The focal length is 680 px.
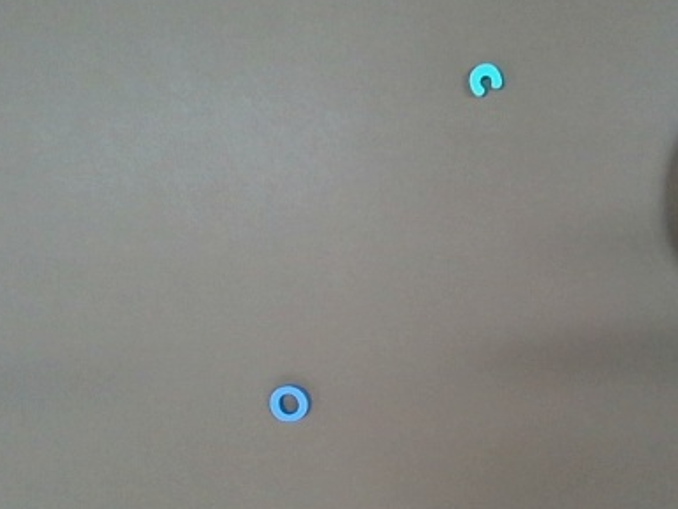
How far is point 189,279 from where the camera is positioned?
594 millimetres

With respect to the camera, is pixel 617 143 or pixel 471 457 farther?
pixel 471 457

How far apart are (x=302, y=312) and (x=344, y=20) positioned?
23.5 centimetres

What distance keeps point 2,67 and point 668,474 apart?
64.8cm

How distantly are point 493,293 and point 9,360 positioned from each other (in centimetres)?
42.2

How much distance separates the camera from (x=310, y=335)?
584 mm

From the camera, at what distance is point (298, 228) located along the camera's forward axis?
0.576 m

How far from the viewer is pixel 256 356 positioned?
59.3 centimetres

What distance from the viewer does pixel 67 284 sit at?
2.001 ft

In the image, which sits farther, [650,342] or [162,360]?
[162,360]

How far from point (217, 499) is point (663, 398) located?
0.404 meters

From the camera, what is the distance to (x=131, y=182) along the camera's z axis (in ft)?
1.941

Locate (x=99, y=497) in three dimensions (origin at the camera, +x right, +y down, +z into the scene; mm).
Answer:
(-215, 220, 629)

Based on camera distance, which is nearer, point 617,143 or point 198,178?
point 617,143

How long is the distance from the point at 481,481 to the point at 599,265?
0.705 ft

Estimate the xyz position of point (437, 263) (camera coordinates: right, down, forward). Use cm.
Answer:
(8.2, 0.8, 56.2)

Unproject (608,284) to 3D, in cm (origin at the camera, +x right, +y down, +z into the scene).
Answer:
(22.3, 2.4, 54.3)

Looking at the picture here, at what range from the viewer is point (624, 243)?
1.765 feet

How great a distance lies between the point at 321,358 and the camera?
585 mm

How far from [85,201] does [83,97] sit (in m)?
0.082

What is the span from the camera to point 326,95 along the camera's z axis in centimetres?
56.1
